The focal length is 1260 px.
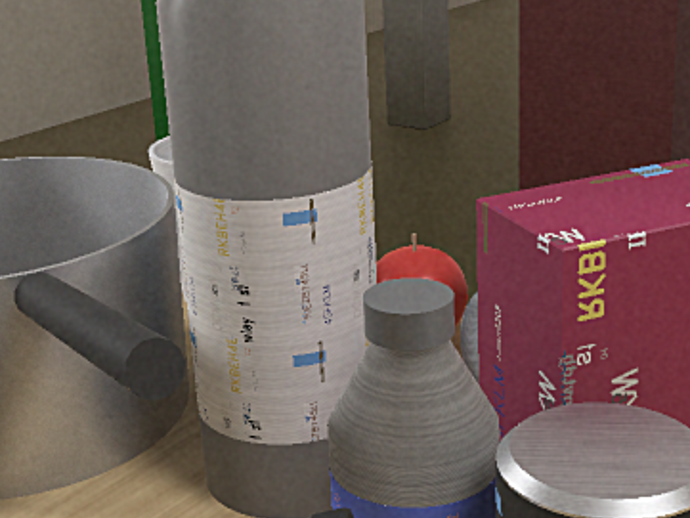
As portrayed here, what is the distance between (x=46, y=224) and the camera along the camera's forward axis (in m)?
0.76

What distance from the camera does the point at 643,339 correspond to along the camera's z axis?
0.46 m

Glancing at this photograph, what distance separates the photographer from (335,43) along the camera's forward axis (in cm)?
51.1

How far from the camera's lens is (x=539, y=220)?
461mm

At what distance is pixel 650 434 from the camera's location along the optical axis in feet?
1.30

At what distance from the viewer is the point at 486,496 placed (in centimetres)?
42.7

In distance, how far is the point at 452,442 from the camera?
0.41 meters

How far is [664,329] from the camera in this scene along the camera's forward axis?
0.46 m

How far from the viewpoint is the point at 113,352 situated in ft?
1.42
